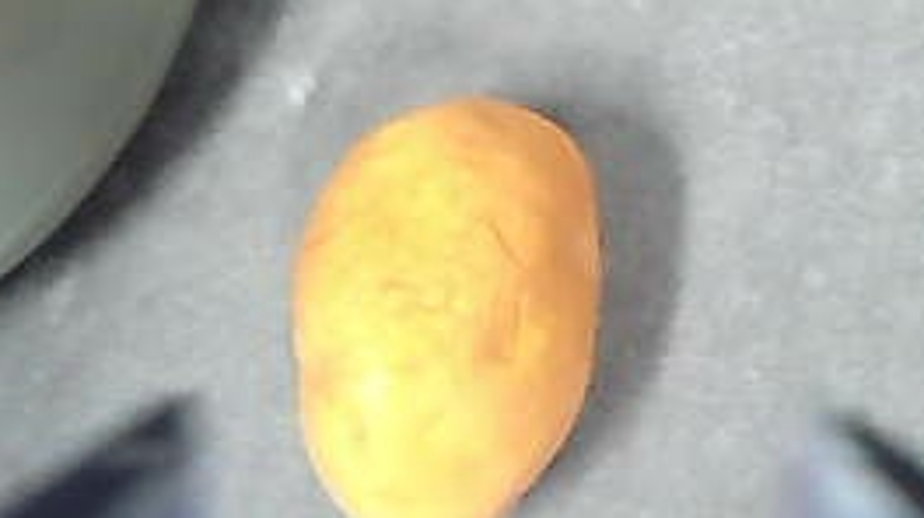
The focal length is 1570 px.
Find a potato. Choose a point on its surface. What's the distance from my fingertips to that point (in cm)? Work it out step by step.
Where the fingertips would meet: at (499, 432), depth ≈ 13.4 cm
Potato: at (446, 323), depth ≈ 30.1 cm
Forward = object depth − fingertip depth = 30.1 − 13.4 = 16.7 cm
Right of the fingertips ≈ -1.0 cm
Down from the fingertips ≈ 1.2 cm
Straight-line distance = √(forward² + right² + down²) = √(16.7² + (-1.0)² + 1.2²) = 16.8 cm
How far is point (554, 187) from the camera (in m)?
0.32
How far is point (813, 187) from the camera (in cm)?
34.5
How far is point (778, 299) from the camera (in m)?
0.34
